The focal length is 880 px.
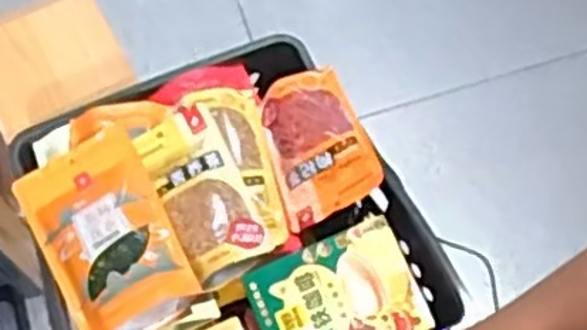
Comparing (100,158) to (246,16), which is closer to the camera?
(100,158)

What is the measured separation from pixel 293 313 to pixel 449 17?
3.200ft

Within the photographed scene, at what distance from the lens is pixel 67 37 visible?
122.7 centimetres

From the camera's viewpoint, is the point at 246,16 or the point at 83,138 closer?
the point at 83,138

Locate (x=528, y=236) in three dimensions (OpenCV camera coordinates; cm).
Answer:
(41.8, 12.8, 154.5)

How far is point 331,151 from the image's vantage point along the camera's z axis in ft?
3.231

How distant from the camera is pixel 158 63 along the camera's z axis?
5.214 ft

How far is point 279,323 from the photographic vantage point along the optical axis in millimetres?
897

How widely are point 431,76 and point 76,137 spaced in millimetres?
874

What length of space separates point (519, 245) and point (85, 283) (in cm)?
88.9

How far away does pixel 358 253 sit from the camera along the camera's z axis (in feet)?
2.976

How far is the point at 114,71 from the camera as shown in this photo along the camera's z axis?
122.6 centimetres

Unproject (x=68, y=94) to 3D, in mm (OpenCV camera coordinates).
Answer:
(-305, -95, 1220)

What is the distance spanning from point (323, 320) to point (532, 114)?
0.897 metres

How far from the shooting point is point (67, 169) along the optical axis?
38.38 inches

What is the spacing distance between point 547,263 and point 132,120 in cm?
86.3

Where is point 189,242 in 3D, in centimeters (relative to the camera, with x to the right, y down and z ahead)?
(-10.8, 8.1, 91.8)

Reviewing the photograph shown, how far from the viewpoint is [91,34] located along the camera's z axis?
1.229m

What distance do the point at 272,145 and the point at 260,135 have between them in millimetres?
22

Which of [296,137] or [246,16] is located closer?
[296,137]

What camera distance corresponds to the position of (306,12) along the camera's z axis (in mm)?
1713
